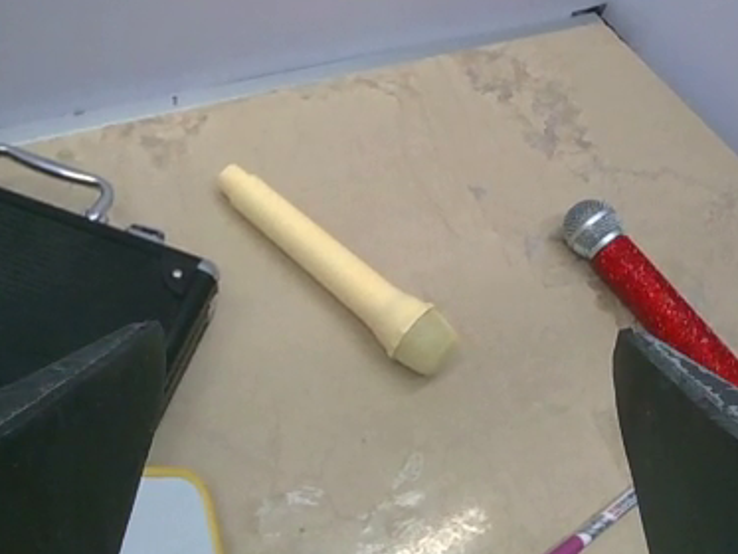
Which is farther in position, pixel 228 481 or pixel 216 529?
pixel 228 481

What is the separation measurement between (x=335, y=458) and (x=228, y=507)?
76mm

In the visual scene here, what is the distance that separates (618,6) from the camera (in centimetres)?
96.3

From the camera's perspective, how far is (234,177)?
24.54 inches

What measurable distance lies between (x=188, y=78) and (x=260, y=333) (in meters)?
0.273

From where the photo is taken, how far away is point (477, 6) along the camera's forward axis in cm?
84.3

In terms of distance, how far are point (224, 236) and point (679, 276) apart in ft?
1.361

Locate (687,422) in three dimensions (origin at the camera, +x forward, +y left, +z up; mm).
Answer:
(106, -44, -20)

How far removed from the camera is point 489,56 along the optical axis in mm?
837

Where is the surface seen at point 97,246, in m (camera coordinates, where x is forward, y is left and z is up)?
(0.520, 0.177, 0.021)

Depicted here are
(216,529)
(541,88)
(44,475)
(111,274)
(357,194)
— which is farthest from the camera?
(541,88)

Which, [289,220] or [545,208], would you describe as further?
[545,208]

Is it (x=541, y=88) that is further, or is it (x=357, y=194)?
(x=541, y=88)

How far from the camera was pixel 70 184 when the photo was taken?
59.5cm

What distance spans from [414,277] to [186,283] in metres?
0.198

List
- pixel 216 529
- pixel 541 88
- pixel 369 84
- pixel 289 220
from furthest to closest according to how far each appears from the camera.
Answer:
pixel 541 88, pixel 369 84, pixel 289 220, pixel 216 529

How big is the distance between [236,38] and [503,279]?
1.072 ft

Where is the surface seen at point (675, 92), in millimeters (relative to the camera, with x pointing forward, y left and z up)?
(917, -381, 229)

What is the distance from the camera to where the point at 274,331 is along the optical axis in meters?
0.581

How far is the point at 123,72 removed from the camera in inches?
26.31

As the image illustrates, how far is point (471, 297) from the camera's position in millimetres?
638

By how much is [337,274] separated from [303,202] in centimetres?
9.9

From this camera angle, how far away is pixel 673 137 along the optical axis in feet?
2.705
